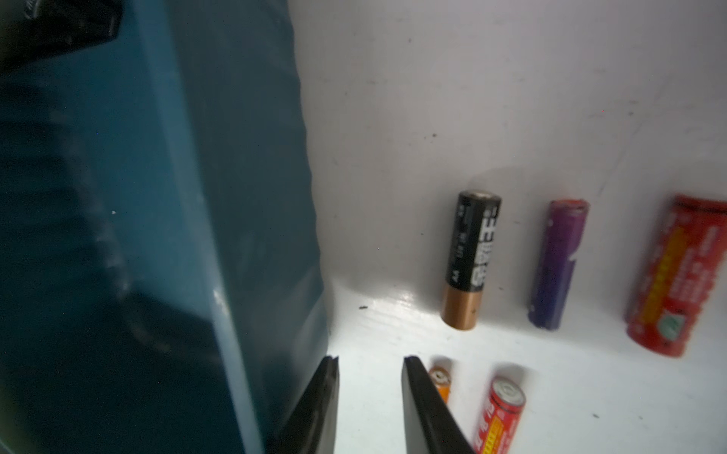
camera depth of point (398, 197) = 100mm
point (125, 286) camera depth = 151mm
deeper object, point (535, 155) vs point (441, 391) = Point (441, 391)
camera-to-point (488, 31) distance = 78mm
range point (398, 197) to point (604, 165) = 65mm
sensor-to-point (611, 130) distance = 77mm
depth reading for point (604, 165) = 80mm
